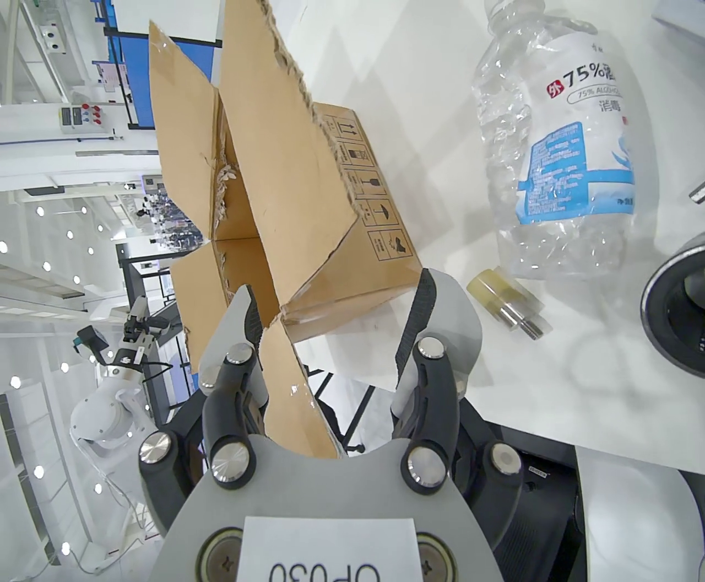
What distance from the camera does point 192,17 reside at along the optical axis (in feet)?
7.219

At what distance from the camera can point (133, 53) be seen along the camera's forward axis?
7.580ft

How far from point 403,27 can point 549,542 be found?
0.887 m

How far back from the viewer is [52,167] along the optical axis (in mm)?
2693

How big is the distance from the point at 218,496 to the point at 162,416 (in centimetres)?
137.1

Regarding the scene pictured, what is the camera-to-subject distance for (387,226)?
0.908 feet

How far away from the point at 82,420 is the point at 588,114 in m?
0.716

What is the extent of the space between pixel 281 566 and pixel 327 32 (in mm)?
487

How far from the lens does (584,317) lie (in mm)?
164

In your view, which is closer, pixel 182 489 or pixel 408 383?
pixel 182 489

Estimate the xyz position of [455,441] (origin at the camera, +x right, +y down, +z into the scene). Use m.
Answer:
(0.029, 0.039, 0.064)

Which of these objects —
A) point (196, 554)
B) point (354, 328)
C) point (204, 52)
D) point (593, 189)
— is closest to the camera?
point (196, 554)

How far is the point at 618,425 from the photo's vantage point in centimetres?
15.4

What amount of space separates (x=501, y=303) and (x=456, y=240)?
0.236ft

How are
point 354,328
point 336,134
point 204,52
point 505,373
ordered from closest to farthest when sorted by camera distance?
point 505,373 < point 336,134 < point 354,328 < point 204,52

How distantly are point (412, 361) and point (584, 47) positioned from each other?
0.170 metres

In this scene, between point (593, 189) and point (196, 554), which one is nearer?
point (196, 554)

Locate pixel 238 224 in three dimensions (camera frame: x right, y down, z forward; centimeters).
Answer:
(-17.2, -10.2, 44.8)

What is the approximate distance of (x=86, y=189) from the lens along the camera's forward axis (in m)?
3.477

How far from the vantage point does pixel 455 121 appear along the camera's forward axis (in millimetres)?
215

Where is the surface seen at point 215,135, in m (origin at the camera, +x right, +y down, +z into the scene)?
(-0.124, -0.148, 0.257)

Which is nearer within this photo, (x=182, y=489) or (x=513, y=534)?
(x=182, y=489)

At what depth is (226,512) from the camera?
0.052 m
